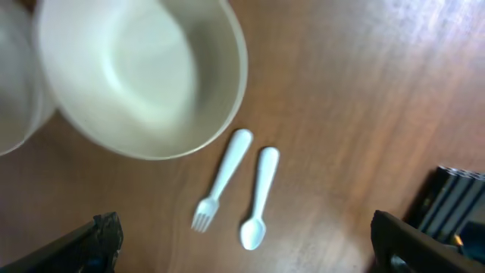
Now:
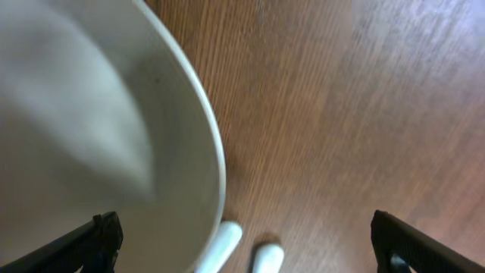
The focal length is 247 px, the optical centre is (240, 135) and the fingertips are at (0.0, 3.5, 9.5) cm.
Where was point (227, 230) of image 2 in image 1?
[242, 134]
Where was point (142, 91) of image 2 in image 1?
[197, 42]
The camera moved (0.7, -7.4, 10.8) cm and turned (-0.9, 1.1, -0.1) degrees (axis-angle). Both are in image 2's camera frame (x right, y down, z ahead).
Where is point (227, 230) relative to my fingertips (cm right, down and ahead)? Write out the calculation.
Match in image 1: (242, 134)
Lens distortion: small
Corrected for the turn = (242, 134) rotated by (0.9, -1.1, 0.1) degrees = (237, 130)
Parallax in y = 130 - 230 = -100 px
Pixels from centre = 130 - 135 = -5 px
Depth = (focal length · move down - pixels from centre · move ahead) / parallax = (247 · (-7.4) - (-5) · 10.8) / (-100) = (-1827.8 - (-54)) / (-100) = -1773.8 / (-100) = 17.7 cm
Right of the camera = (x - centre x) · depth / focal length = (227 - 240) · 17.7 / 247 = -0.9 cm
Down from the camera = (y - centre y) · depth / focal length = (230 - 135) · 17.7 / 247 = 6.8 cm
Offset = (right, down, depth) - fingertips = (-0.9, 6.8, 17.7) - (0.0, 3.5, 9.5) = (-0.9, 3.3, 8.2) cm
Between the fingers? no
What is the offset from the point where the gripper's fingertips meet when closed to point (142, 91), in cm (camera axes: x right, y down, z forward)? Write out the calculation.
Match in image 1: (197, 42)
Lens distortion: small
Corrected for the turn = (197, 42) rotated by (0.9, -1.1, 0.1) degrees = (192, 37)
Parallax in y = 37 - 91 = -54 px
Pixels from centre = 37 - 135 = -98 px
Depth = (focal length · move down - pixels from centre · move ahead) / parallax = (247 · (-7.4) - (-98) · 10.8) / (-54) = (-1827.8 - (-1058.4)) / (-54) = -769.4 / (-54) = 14.2 cm
Right of the camera = (x - centre x) · depth / focal length = (142 - 240) · 14.2 / 247 = -5.6 cm
Down from the camera = (y - centre y) · depth / focal length = (91 - 135) · 14.2 / 247 = -2.5 cm
Offset = (right, down, depth) - fingertips = (-5.6, -2.5, 14.2) - (0.0, 3.5, 9.5) = (-5.6, -6.0, 4.7) cm
Between the fingers? no
